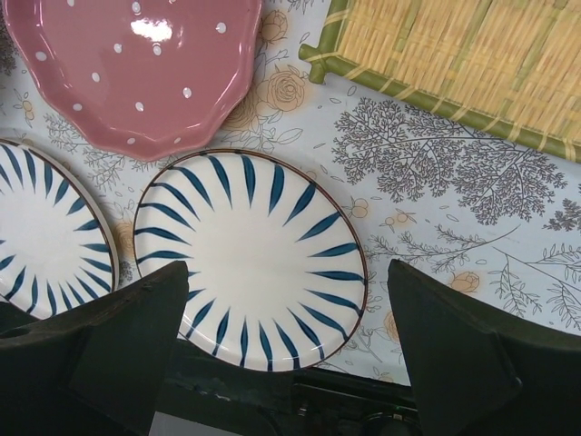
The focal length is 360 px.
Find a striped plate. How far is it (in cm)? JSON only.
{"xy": [250, 259], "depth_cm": 29.4}
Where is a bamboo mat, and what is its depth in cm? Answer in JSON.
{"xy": [454, 54], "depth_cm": 19.9}
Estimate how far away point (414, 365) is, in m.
0.116
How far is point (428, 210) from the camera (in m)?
0.245
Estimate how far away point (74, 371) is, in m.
0.071
